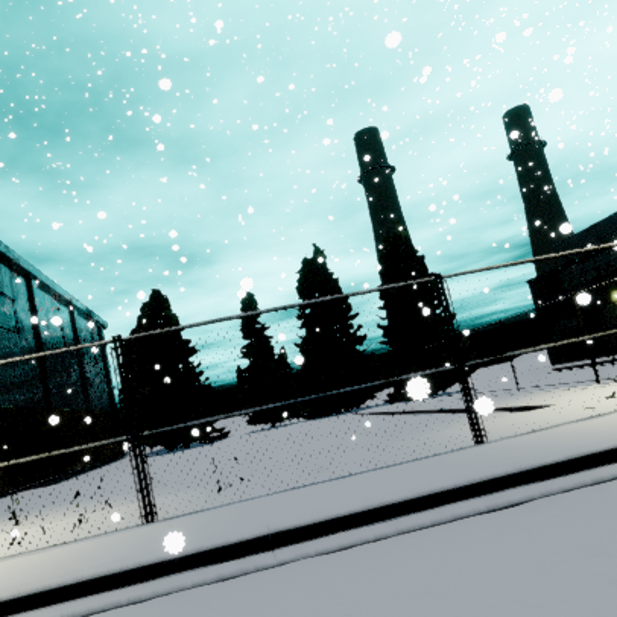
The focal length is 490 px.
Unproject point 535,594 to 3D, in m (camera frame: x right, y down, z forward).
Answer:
(1.51, 1.93, 3.16)

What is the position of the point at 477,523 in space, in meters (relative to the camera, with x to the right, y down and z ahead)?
(1.73, 2.24, 4.91)

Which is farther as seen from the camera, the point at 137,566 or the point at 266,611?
the point at 137,566

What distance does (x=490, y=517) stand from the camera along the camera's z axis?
5.03m

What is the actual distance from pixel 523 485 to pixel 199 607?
3.92 m

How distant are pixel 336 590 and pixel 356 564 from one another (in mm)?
567

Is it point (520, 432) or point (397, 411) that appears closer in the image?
point (520, 432)

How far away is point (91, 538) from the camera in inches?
270

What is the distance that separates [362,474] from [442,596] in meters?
4.28

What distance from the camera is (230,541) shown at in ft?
16.6

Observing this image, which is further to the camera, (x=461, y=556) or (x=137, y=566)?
(x=137, y=566)

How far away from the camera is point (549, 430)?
26.9 ft

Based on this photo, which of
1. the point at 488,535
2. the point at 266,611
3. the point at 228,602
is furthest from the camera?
the point at 488,535

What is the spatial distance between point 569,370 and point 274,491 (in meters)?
29.3

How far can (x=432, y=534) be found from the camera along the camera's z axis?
485cm

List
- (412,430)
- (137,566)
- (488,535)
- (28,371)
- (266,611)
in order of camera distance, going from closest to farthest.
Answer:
(266,611) → (488,535) → (137,566) → (412,430) → (28,371)

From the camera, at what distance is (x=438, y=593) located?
11.4 feet

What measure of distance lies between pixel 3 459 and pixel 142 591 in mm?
27692

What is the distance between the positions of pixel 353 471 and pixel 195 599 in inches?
168

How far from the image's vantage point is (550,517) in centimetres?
463

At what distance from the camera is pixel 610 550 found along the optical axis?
3.62 metres

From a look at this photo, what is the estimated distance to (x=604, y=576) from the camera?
324cm

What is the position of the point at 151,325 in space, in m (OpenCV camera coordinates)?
(-14.76, 1.88, 44.46)
